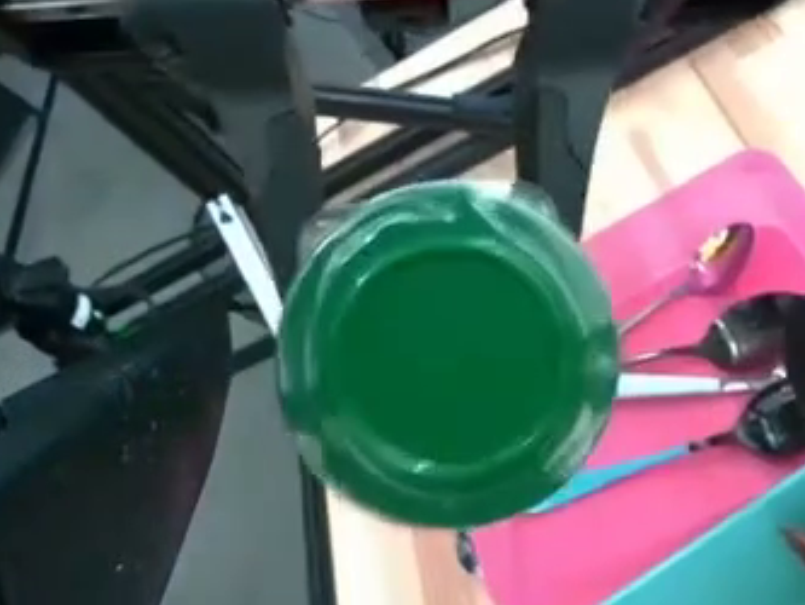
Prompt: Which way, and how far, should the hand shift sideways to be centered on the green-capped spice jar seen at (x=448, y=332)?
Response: It's 1.1 cm to the left.

